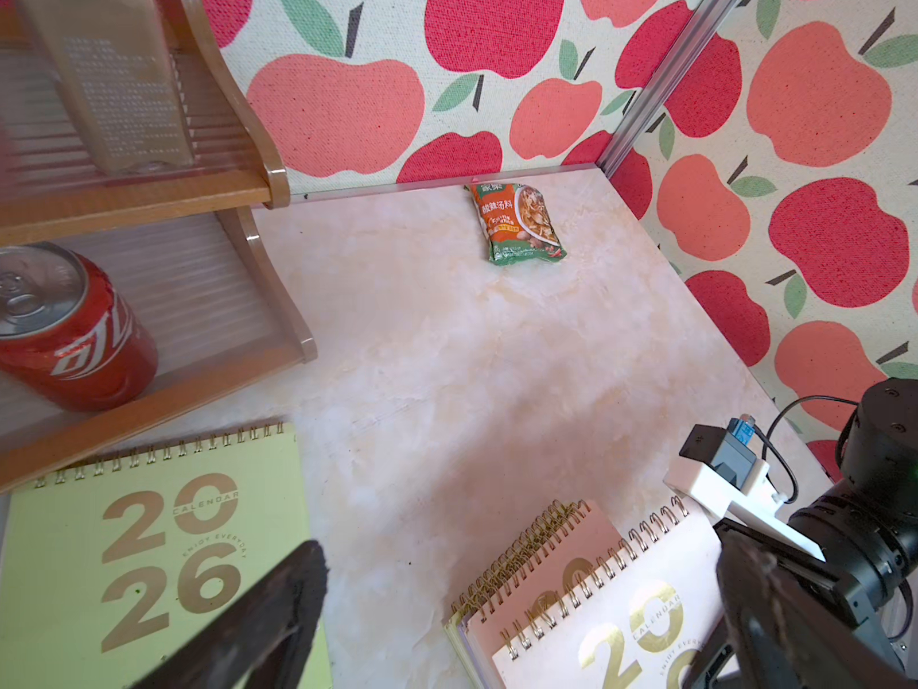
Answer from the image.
Which horizontal way, in image terms, does the red can at (69, 302) need to be moved to align with the gripper?
right
Is the yellow-green calendar at (141, 537) within 60 centimetres of the gripper's fingertips, taking the shortest straight path?
yes
After a forward step of 6 centimetres, would the gripper's fingertips sit beyond the red can at (69, 302)?
no
As seen in this image, should the gripper go down or up to get clear of the red can at (69, 302)?
down
